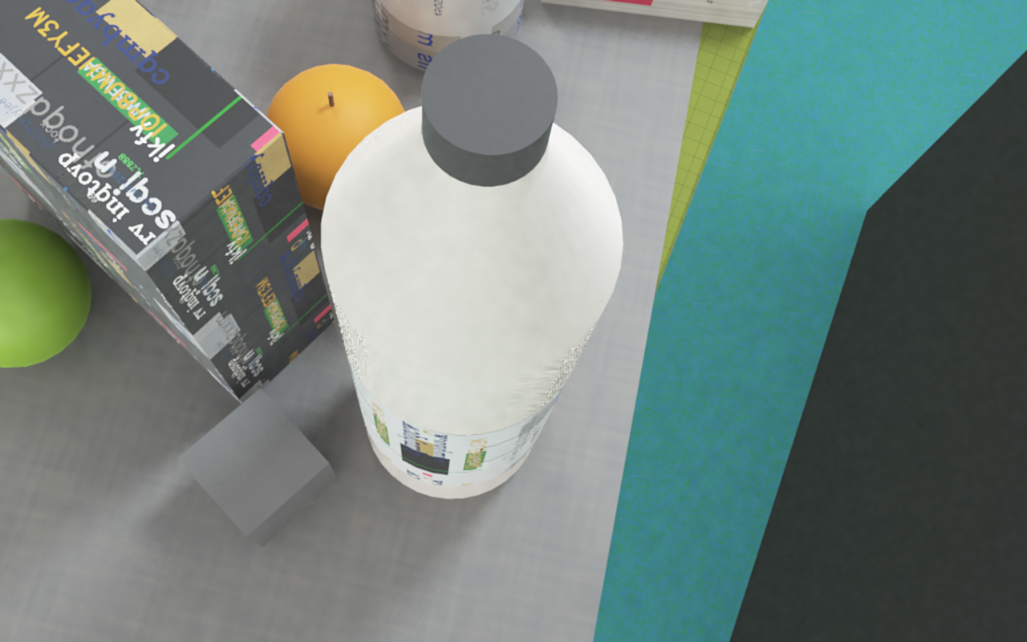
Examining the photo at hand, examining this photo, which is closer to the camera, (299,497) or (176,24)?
(299,497)

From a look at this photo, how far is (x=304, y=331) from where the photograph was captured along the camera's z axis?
1.648ft

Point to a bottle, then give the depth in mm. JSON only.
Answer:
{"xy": [468, 267], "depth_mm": 257}

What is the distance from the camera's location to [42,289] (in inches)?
18.26

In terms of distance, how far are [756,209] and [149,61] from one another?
120.7 centimetres

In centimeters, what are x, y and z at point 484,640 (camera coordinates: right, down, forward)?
(-1.4, 15.2, 48.7)

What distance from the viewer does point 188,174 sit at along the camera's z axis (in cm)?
33.0

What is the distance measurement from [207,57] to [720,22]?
11.59 inches

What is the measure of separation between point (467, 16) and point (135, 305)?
22.4cm

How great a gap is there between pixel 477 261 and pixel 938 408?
30.58 inches

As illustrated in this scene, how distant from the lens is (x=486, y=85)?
22.6cm

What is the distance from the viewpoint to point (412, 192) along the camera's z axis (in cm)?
25.1

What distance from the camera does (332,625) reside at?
48.4 cm

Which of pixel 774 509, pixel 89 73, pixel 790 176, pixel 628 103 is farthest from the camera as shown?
pixel 790 176

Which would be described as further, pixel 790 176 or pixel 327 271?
pixel 790 176

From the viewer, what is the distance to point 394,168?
0.26 meters

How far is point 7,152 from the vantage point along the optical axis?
0.39m

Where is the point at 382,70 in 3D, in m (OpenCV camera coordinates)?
(-0.074, -0.141, 0.577)
